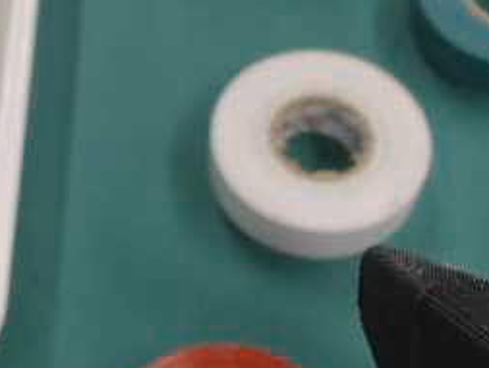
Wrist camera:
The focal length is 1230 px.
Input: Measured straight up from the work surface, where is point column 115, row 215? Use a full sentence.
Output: Measured up from the work surface, point column 115, row 215 is at 0.0 centimetres.
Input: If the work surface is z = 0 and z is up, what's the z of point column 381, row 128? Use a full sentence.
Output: Relative to the work surface, the height of point column 381, row 128 is 2.0 centimetres.
